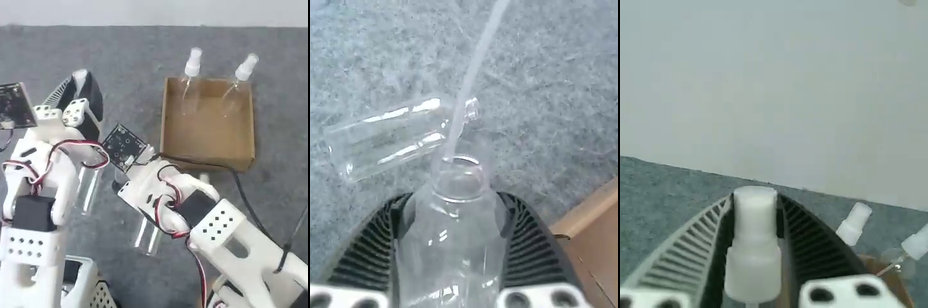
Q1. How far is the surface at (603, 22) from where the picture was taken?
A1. 29.9 centimeters.

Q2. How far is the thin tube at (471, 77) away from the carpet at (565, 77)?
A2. 8.8 centimeters.

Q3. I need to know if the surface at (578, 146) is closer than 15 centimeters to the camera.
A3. No.

